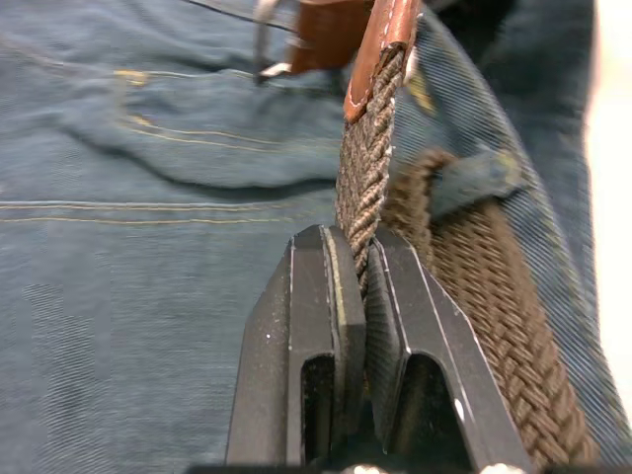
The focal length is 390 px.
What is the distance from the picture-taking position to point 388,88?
7.7 cm

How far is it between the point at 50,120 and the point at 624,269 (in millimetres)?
266

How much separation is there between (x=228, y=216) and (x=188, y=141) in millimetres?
48

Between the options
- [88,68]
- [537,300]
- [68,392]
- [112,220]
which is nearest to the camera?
[537,300]

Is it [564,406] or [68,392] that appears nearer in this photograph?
[564,406]

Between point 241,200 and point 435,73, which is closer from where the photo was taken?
point 435,73

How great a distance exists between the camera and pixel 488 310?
9.6 cm

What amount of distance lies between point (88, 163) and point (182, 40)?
9.3 cm

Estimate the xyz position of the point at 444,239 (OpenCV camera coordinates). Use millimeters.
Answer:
(38, 1, 115)

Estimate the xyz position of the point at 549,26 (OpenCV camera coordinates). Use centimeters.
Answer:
(11.4, -10.2, 18.7)

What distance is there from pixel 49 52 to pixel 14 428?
0.20m

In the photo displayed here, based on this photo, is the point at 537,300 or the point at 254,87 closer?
the point at 537,300

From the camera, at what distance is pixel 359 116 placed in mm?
86

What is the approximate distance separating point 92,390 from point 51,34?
8.25 inches

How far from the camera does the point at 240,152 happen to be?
177 mm

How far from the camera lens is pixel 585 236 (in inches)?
5.75

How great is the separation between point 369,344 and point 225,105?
0.518 ft

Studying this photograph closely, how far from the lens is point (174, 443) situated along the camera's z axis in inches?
4.54

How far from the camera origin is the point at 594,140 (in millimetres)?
180

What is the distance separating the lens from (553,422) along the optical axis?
0.246 feet

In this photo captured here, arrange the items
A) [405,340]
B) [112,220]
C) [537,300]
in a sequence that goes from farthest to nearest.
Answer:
1. [112,220]
2. [537,300]
3. [405,340]

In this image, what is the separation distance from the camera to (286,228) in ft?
0.52

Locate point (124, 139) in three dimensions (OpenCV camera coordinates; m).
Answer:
(-0.091, -0.046, 0.185)
